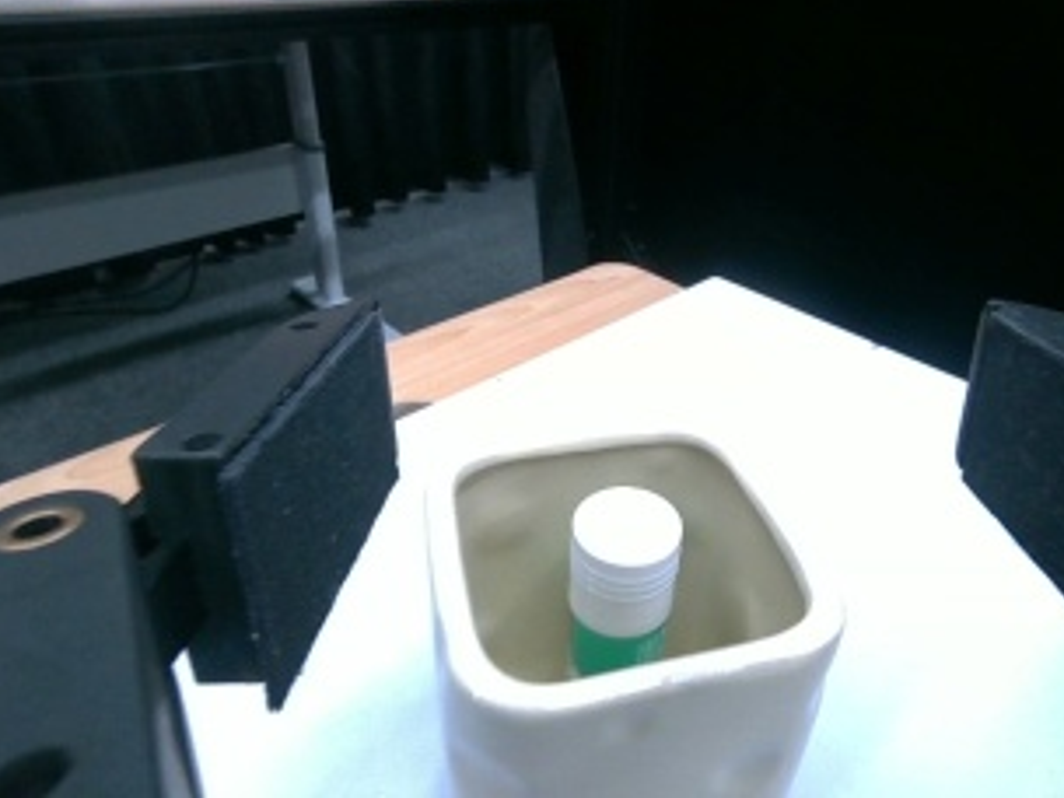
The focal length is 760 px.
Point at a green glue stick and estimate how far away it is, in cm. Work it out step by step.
Position in the image: (624, 523)
Edges: (573, 579), (674, 584)
Size in pixels = √((674 − 573)² + (584 − 579)²) = 101 px
Physical size ≈ 2.3 cm
Distance from the camera = focal length × physical size ÷ size in pixels = 760 × 2.3 ÷ 101 = 17.3 cm
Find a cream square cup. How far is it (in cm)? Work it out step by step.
Position in the image: (680, 726)
Edges: (439, 616), (841, 616)
Size in pixels = 841 − 439 = 402 px
Physical size ≈ 8.0 cm
Distance from the camera = focal length × physical size ÷ size in pixels = 760 × 8.0 ÷ 402 = 15.1 cm
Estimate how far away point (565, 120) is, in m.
1.418
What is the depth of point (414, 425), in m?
0.378
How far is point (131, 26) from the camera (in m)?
0.880
